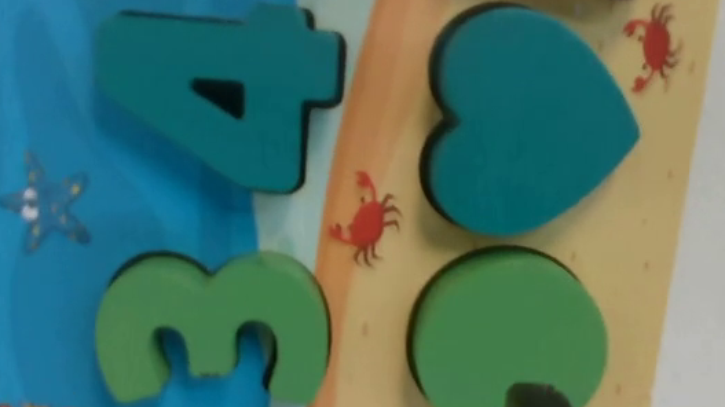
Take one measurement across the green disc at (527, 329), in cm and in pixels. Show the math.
Physical span: about 3.3 cm
Edge pixels: (413, 375), (595, 303)
Apparent span = sqrt((595 - 413)^2 + (375 - 303)^2) = 196 px
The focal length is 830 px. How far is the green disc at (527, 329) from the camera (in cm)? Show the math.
Depth = focal length * physical span / apparent span = 830 * 3.3 / 196 = 14.0 cm
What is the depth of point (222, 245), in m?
0.140
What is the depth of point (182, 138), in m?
0.129
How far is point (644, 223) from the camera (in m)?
0.146
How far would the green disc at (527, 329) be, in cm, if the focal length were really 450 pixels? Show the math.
Depth = focal length * physical span / apparent span = 450 * 3.3 / 196 = 7.6 cm
